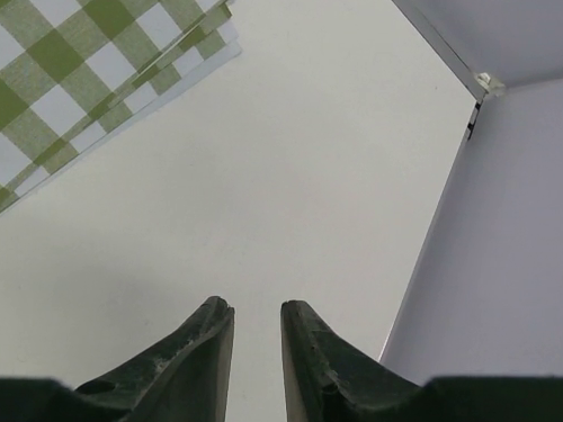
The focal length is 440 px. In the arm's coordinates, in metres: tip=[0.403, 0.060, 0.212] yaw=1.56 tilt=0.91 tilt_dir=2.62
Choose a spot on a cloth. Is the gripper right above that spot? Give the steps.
Cloth: pixel (23, 71)
Where the gripper would land: (116, 255)
Gap right in the picture ≈ -0.055 m
Gap up in the picture ≈ 0.118 m
Picture right, in the arm's axes = (cos(yaw), sin(yaw)) = (cos(1.56), sin(1.56)) = (0.011, 1.000)
Picture up, in the arm's axes = (-sin(yaw), cos(yaw)) = (-1.000, 0.011)
Move = gap right · picture right + gap up · picture up = -0.055 · (0.011, 1.000) + 0.118 · (-1.000, 0.011) = (-0.119, -0.054) m
Target = tip + move = (0.403, 0.060) + (-0.119, -0.054) = (0.284, 0.006) m
Length of the move = √((-0.119)² + (-0.054)²) = 0.131 m
Lined up (within 0.02 m)? 0.131 ≥ 0.02, so no
